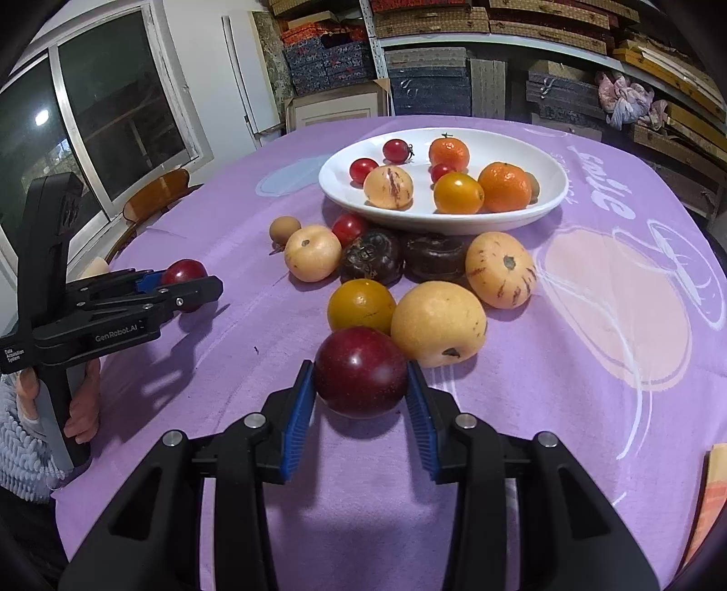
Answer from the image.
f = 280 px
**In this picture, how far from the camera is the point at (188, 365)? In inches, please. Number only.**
6.9

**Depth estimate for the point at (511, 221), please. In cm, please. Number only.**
16.8

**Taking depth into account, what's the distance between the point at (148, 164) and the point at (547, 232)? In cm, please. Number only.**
199.9

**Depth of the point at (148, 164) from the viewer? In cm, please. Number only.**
124.4

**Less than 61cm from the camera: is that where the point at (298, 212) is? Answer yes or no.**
Yes.

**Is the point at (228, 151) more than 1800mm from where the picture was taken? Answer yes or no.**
No.

